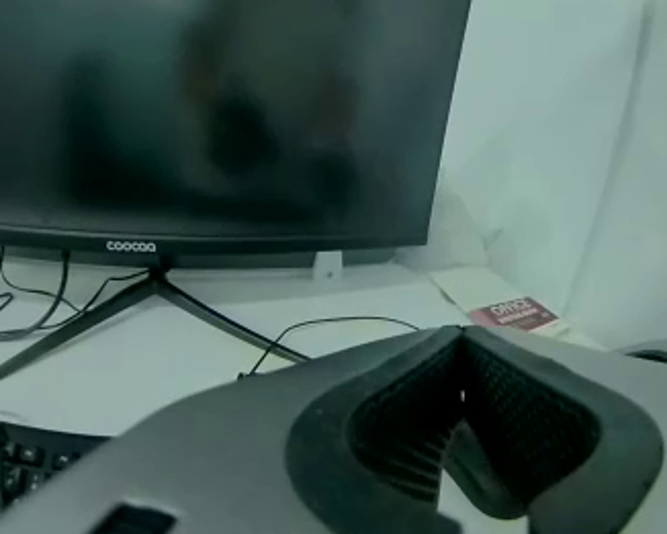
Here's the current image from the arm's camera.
Query: What's the distance from my viewpoint to the spot at [663, 262] (m)? A rough figure will do.
Result: 0.25 m
Query: What's the distance from my viewpoint to the spot at [203, 354] (m)? A rough figure will do.
Result: 0.33 m
Query: What's the distance from my viewpoint to the spot at [262, 162] (m)? A rough figure will do.
Result: 0.27 m
Query: What's the distance from my viewpoint to the spot at [217, 115] (m)? A rough figure will do.
Result: 0.24 m
Query: What's the distance from my viewpoint to the spot at [506, 189] (m)? A rough figure will do.
Result: 0.50 m
